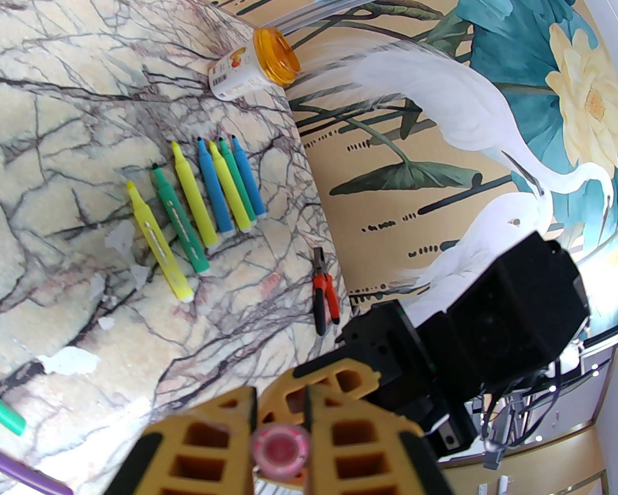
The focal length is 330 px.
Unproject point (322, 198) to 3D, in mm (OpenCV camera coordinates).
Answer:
(32, -116, 778)

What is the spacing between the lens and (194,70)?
0.38 m

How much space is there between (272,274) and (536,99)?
2.304ft

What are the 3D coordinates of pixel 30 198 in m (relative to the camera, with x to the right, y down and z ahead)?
(-0.196, -0.033, 0.165)

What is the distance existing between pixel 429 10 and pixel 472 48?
0.13 metres

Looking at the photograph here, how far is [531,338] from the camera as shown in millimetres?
81

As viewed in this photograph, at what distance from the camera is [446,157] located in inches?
26.14

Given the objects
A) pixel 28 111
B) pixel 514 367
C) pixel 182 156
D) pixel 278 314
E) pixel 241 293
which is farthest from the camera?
pixel 278 314

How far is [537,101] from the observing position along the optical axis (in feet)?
1.79

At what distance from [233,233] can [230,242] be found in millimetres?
12

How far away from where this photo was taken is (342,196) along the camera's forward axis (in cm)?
76.2

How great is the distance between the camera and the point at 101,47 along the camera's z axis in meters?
0.23

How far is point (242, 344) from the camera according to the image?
1.201 ft

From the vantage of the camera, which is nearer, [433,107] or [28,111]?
[28,111]

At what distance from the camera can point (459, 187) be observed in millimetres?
673

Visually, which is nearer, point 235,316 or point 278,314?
point 235,316

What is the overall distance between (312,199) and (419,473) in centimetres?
64.5

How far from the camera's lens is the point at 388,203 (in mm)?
735

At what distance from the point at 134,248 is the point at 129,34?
0.25 metres

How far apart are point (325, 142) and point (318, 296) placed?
368 millimetres

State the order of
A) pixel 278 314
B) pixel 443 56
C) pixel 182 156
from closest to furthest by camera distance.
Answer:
1. pixel 182 156
2. pixel 278 314
3. pixel 443 56

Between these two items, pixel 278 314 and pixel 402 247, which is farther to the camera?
pixel 402 247

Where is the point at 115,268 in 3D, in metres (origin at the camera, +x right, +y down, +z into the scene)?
(-0.156, 0.018, 0.231)
